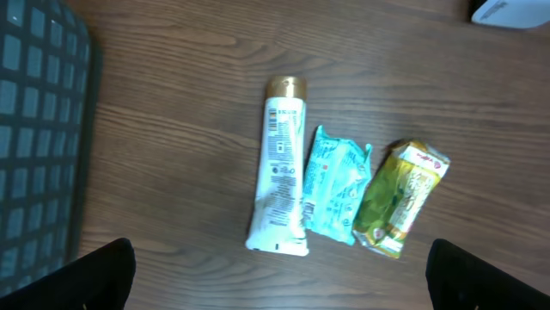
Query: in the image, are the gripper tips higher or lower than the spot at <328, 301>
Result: higher
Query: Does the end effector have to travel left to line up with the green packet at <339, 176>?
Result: no
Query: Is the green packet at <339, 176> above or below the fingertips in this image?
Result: above
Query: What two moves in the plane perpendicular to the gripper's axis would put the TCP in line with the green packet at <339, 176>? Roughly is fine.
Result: 8 centimeters to the right / 10 centimeters down
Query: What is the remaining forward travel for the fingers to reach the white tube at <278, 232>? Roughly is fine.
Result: around 19 centimeters
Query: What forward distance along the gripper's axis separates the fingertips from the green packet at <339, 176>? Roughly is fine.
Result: around 22 centimeters
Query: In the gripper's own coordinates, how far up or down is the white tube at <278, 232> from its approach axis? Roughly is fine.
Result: 16 centimeters down
